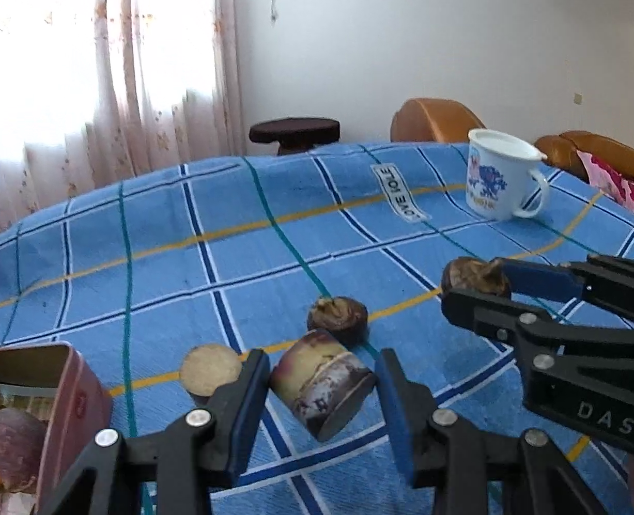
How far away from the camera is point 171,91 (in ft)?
4.717

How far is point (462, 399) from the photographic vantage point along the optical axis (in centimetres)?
15.2

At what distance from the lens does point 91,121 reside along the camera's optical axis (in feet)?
3.137

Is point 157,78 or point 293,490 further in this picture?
point 157,78

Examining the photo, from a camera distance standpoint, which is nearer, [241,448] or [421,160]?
[241,448]

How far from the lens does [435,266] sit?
26.1 centimetres

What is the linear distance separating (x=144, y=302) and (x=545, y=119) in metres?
3.040

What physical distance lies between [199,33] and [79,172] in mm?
1263

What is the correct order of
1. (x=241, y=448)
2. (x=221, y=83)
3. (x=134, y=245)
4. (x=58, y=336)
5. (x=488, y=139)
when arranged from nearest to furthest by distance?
1. (x=241, y=448)
2. (x=58, y=336)
3. (x=134, y=245)
4. (x=488, y=139)
5. (x=221, y=83)

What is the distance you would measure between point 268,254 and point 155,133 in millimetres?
1463

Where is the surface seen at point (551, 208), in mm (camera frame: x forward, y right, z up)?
(336, 313, 72)

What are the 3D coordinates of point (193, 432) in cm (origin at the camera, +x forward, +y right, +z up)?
(6.7, -3.2, -4.4)

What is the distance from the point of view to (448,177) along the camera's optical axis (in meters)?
0.399

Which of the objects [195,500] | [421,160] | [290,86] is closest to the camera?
[195,500]

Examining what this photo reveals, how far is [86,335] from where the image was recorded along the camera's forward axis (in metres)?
0.198

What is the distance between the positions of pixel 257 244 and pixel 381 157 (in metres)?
0.199

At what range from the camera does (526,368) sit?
0.262 feet

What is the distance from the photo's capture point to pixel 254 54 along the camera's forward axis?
2051 mm

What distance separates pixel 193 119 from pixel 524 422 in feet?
6.795

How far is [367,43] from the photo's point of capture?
194.6 cm

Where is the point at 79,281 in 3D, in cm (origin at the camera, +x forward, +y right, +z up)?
(25.2, -23.9, -2.0)

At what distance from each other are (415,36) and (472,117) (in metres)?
1.225

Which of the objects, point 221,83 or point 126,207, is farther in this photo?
point 221,83
